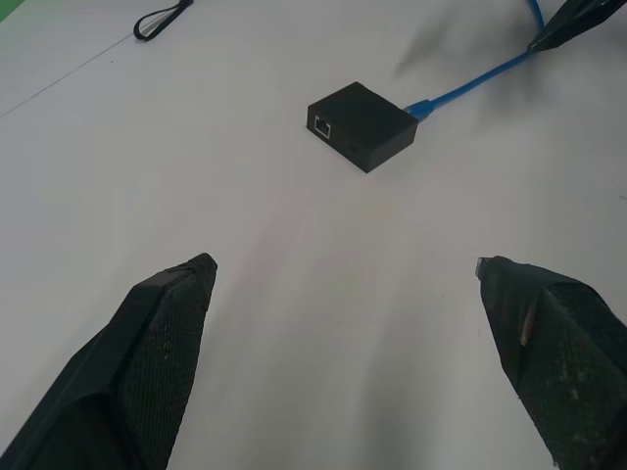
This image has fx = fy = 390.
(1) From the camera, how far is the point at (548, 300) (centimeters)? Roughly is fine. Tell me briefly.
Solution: Depth: 7 centimetres.
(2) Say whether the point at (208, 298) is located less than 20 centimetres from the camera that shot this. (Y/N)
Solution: Y
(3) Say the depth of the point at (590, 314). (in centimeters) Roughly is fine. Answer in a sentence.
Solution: It's roughly 7 centimetres from the lens.
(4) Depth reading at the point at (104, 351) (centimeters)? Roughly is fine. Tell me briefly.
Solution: Somewhere near 6 centimetres.
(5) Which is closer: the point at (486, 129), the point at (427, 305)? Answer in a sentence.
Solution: That would be the point at (427, 305).
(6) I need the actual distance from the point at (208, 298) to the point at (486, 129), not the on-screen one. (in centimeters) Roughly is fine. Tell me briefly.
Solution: ~23 centimetres
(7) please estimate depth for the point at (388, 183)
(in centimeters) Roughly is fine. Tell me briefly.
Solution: About 23 centimetres.
